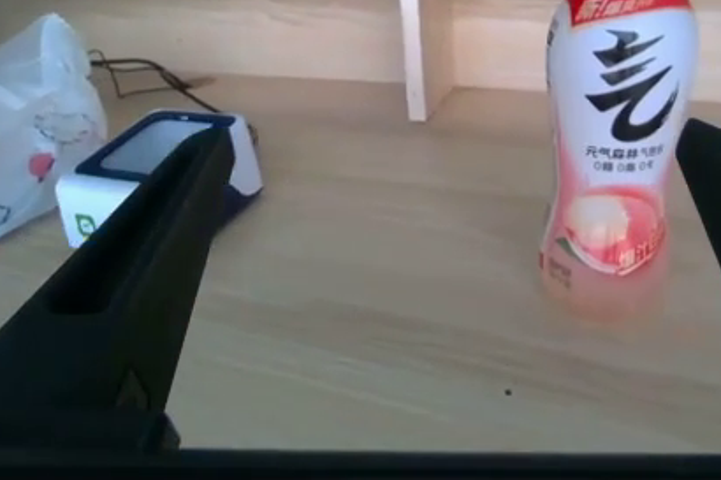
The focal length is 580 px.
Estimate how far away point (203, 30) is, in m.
0.767
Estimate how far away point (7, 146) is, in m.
0.481
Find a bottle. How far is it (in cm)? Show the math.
Pixel: (621, 41)
Edges: (552, 107), (685, 112)
Size in the image = √((685 − 552)² + (112 − 107)²) = 133 px
Actual size ≈ 5.7 cm
Depth = focal length × actual size / size in the image = 580 × 5.7 / 133 = 24.9 cm
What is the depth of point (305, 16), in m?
0.697
